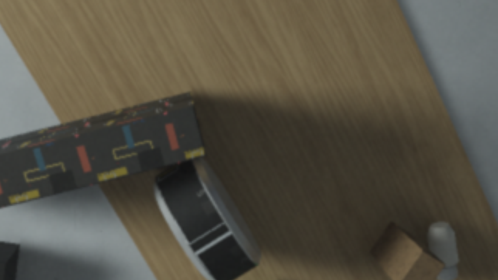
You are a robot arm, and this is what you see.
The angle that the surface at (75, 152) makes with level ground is 0°.
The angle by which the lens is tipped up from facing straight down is 12°.
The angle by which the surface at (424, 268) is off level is 0°.
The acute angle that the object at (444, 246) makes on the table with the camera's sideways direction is 78°.
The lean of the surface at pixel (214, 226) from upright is 82°.
